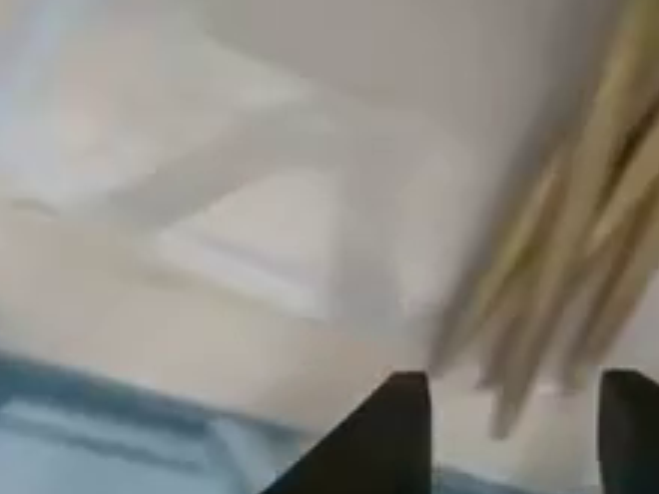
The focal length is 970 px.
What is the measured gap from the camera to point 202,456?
22.8 cm

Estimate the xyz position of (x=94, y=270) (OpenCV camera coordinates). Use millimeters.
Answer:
(-41, 4, 177)

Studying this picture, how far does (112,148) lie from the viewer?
5.89 inches

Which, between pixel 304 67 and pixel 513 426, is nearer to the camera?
pixel 304 67

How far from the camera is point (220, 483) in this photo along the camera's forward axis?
0.763 ft

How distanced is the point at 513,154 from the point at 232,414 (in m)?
0.105

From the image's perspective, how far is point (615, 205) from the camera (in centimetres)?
13.7

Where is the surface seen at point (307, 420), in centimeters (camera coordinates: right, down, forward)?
(-0.4, 3.8, 21.5)

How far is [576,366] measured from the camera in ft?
0.589

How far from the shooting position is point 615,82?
12.3 centimetres

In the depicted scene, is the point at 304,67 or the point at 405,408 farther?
the point at 304,67

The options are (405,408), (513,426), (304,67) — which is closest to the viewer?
(405,408)

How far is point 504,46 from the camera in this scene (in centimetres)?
12.4

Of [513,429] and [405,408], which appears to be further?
[513,429]

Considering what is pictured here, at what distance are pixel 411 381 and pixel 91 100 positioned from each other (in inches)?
2.66

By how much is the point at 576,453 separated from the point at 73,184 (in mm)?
121

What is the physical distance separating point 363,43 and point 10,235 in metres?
0.078

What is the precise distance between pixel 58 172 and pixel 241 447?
93mm

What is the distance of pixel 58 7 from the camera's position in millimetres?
130

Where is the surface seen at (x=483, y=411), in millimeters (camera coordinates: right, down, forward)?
(32, 34, 198)

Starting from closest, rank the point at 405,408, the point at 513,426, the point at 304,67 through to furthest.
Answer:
the point at 405,408 < the point at 304,67 < the point at 513,426

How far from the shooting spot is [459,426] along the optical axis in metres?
0.204

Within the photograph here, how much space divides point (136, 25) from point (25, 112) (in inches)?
1.05
